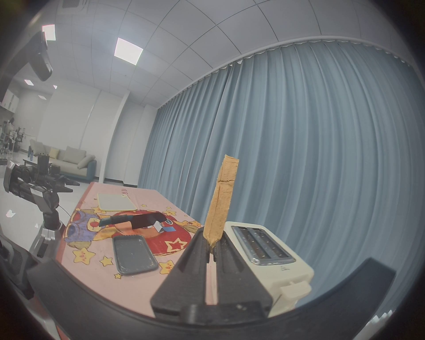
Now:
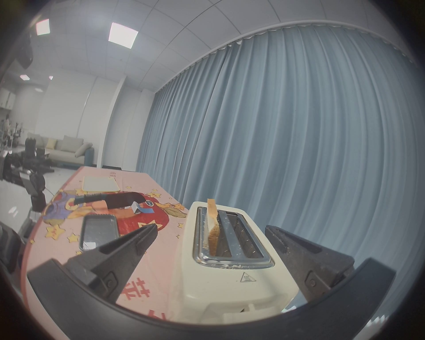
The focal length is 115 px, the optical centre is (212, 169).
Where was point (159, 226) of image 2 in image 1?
[184, 243]
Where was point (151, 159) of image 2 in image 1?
[154, 174]
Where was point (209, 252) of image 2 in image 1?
[258, 257]
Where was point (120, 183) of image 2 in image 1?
[135, 201]
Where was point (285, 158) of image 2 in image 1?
[288, 174]
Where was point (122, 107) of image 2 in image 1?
[126, 121]
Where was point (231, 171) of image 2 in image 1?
[238, 187]
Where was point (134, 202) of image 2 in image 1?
[157, 222]
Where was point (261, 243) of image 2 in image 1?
[284, 248]
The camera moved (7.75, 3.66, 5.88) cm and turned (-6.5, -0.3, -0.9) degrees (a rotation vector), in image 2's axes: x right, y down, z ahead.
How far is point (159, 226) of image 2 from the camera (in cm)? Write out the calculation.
Same point in image 1: (184, 243)
Lens distortion: too large to triangulate
Depth ≈ 34.7 cm
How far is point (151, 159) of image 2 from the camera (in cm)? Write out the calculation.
Same point in image 1: (154, 174)
Lens distortion: too large to triangulate
Depth ≈ 239.8 cm
